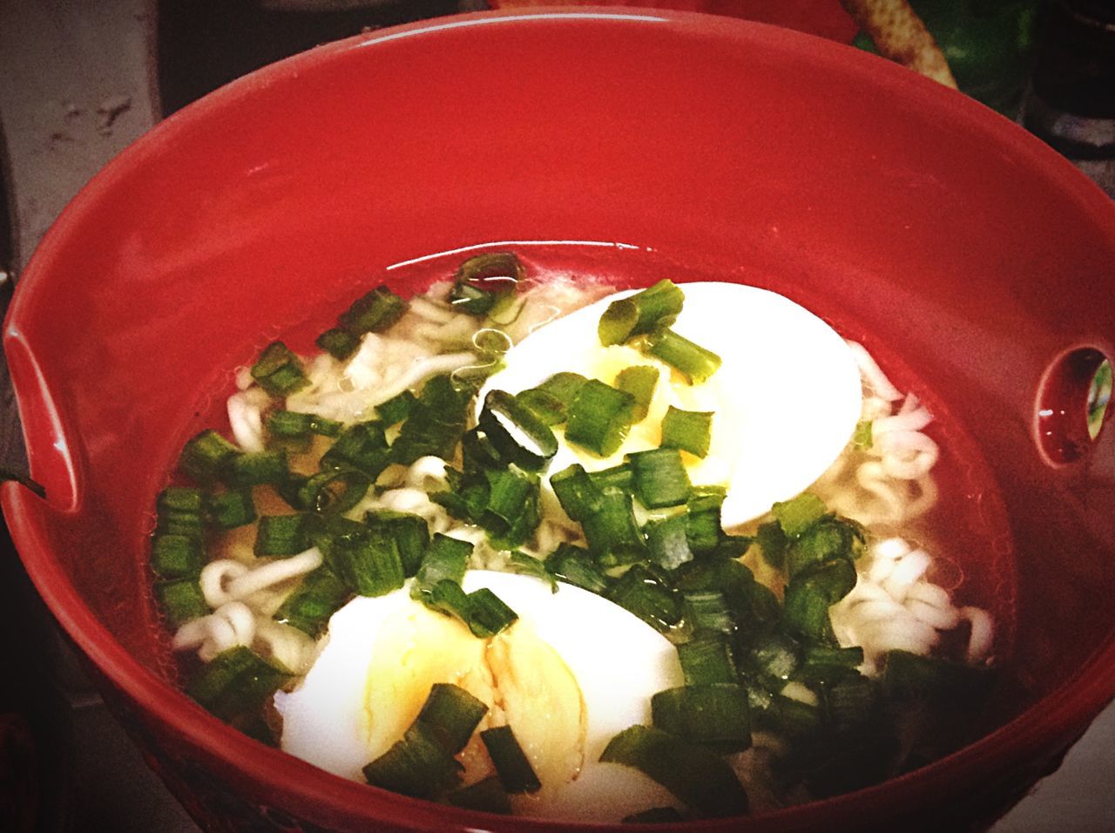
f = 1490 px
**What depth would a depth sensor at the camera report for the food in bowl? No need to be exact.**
8 inches

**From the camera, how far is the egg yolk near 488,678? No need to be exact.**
8 inches

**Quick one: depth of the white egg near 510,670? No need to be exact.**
8 inches

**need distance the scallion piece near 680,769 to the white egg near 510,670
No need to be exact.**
1 inch

